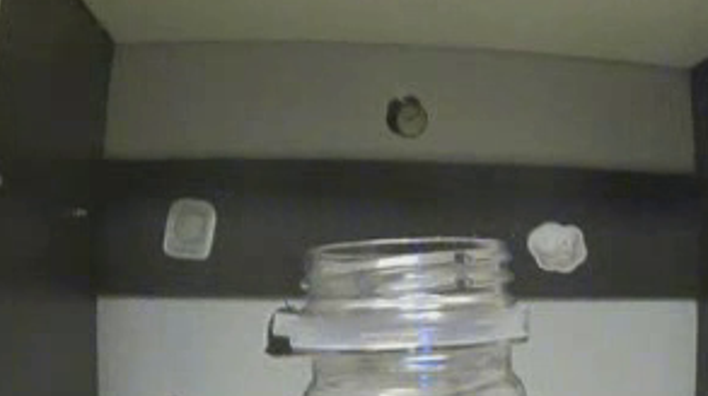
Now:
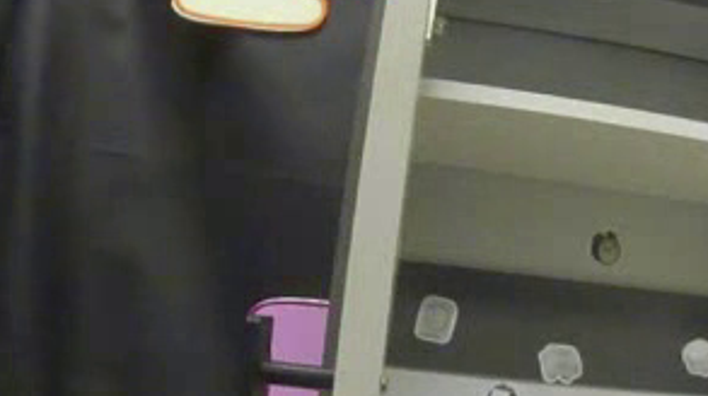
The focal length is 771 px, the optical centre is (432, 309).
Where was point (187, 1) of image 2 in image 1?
out of view
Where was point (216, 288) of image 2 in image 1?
out of view
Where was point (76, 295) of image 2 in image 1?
out of view
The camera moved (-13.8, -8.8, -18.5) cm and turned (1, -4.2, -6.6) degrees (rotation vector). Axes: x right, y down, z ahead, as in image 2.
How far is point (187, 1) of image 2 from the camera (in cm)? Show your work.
Match in image 1: out of view, so can't triangulate
Estimated depth ≈ 75.3 cm
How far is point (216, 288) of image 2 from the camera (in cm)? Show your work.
Match in image 1: out of view, so can't triangulate
Estimated depth ≈ 79.4 cm
